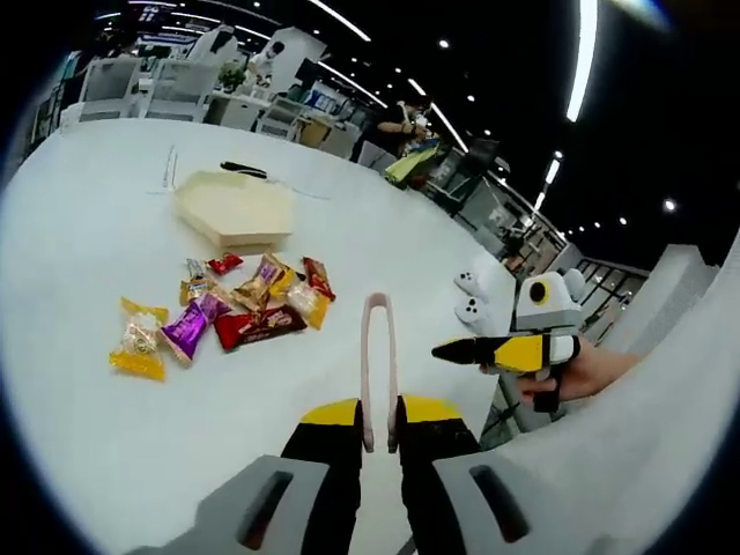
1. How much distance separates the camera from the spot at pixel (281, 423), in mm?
171 mm
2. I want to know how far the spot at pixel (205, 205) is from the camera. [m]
0.304 m
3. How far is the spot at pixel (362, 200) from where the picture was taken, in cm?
78.3 cm
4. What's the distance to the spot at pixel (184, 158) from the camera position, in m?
0.371 m
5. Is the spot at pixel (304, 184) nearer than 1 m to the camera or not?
yes
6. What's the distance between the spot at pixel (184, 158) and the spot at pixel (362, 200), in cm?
56.5 cm
